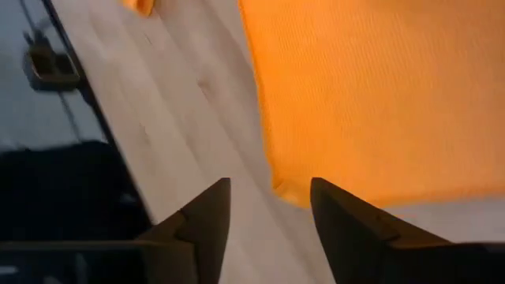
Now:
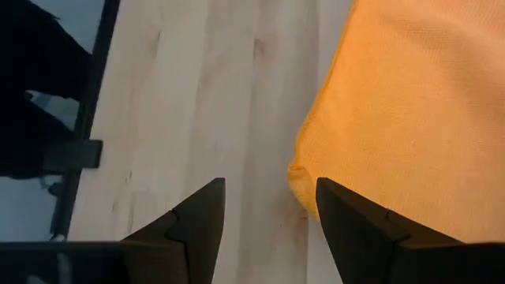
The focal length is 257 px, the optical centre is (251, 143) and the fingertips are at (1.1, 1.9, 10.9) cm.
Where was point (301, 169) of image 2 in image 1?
[283, 181]
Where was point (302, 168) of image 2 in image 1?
[284, 180]
